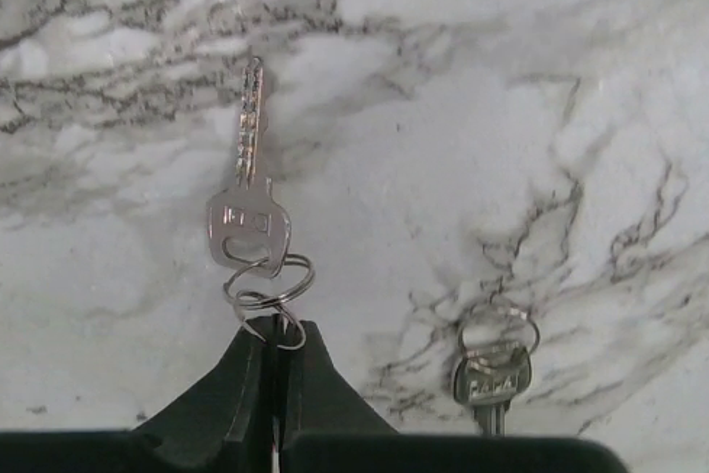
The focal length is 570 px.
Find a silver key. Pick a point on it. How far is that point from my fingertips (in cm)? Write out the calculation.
Where the fingertips would meet: pixel (283, 333), depth: about 14.9 cm
Silver key: pixel (244, 216), depth: about 15.1 cm
Ahead = object depth - fingertip depth = 15.1 - 14.9 = 0.2 cm
Right of the fingertips: about -1.1 cm
Down from the fingertips: about -3.1 cm
Straight-line distance = sqrt(ahead^2 + right^2 + down^2) = sqrt(0.2^2 + (-1.1)^2 + (-3.1)^2) = 3.3 cm
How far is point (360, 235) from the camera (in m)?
0.156
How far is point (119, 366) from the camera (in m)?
0.174
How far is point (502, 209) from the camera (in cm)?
15.3
